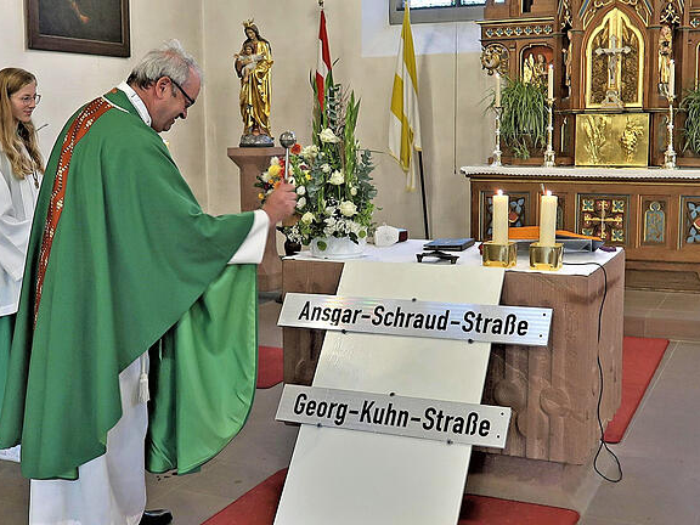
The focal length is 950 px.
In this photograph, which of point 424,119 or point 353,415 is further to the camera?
point 424,119

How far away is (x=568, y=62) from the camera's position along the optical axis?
8.45 metres

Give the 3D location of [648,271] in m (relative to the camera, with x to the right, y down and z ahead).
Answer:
(2.50, 0.08, 7.97)

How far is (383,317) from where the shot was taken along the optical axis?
3.89m

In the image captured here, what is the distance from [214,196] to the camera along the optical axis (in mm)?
11279

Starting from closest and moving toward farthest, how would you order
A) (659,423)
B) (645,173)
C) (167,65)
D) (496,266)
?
1. (167,65)
2. (496,266)
3. (659,423)
4. (645,173)

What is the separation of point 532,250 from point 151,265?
61.6 inches

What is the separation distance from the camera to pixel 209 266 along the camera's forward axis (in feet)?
10.8

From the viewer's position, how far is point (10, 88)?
14.0 feet

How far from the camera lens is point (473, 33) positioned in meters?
9.60

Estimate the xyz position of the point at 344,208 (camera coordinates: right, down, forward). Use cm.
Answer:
(-2, -23, 406)

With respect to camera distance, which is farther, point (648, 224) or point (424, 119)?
point (424, 119)

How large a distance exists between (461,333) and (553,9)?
5.51m

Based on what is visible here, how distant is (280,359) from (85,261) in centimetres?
319

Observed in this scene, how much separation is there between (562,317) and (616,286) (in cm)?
75

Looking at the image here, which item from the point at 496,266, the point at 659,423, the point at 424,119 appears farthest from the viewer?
the point at 424,119

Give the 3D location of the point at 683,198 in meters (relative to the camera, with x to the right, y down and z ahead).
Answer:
(2.70, -0.52, 7.71)

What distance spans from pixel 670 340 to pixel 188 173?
20.1ft

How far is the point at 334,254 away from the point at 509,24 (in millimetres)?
5075

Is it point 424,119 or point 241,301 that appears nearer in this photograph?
point 241,301

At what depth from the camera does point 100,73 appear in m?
9.59

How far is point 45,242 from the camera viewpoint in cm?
335

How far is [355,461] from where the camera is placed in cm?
367
